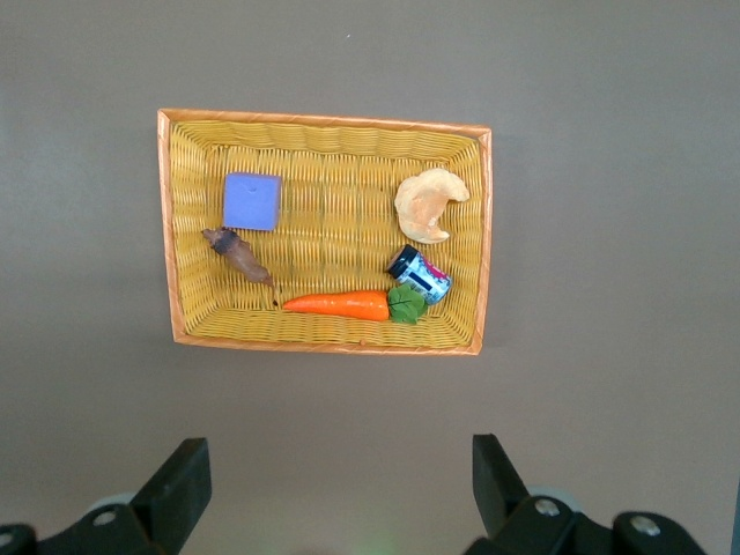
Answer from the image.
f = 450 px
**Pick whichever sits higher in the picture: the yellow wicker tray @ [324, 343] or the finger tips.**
the yellow wicker tray @ [324, 343]

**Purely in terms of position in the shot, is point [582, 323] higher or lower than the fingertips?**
higher

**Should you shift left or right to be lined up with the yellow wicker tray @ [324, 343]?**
left

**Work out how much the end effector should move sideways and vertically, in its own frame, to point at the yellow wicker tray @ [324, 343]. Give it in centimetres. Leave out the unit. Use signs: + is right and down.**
[-4.7, 7.0]

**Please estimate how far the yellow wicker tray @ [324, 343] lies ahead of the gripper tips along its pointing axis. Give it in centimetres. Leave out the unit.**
40.3

